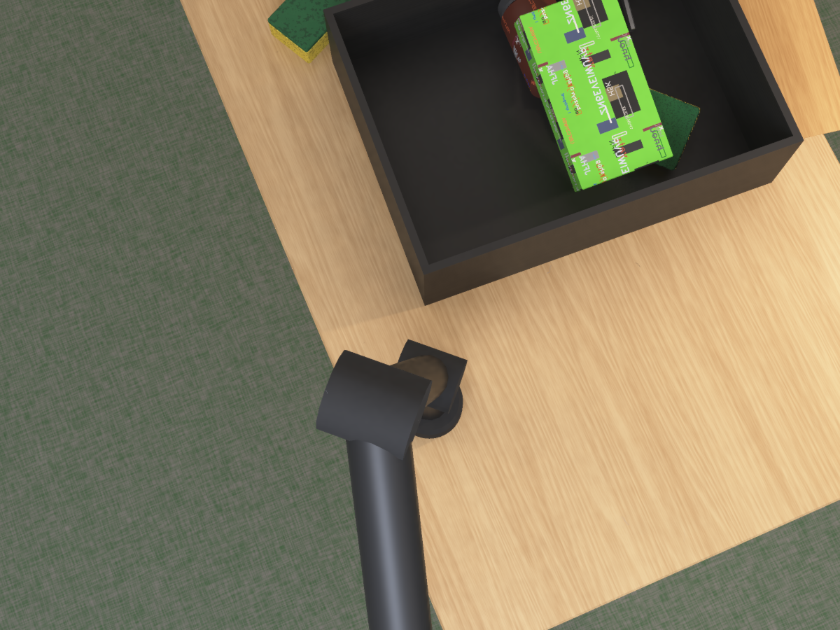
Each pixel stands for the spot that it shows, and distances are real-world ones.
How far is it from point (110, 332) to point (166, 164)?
0.29 metres

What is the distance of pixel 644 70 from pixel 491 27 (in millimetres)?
176

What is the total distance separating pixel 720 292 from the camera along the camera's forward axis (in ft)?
4.26

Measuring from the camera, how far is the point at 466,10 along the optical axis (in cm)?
134.7

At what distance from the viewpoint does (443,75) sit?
135.8 centimetres

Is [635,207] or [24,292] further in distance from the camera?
[24,292]

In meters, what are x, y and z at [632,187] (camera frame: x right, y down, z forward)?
(0.230, -0.137, 1.323)

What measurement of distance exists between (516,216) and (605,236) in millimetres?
98

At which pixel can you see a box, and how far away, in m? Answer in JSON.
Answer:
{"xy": [592, 89], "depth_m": 1.224}

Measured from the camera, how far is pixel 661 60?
1.36 metres

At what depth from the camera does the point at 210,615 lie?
1836mm

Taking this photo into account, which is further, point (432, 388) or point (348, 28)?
point (348, 28)

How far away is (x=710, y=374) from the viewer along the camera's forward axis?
127.7 cm

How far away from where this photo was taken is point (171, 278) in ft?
6.44

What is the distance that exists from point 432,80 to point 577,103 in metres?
0.20

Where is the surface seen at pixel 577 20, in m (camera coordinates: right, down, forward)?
(0.157, -0.293, 1.221)

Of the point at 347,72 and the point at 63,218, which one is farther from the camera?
the point at 63,218

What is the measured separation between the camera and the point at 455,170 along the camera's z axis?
1331 millimetres
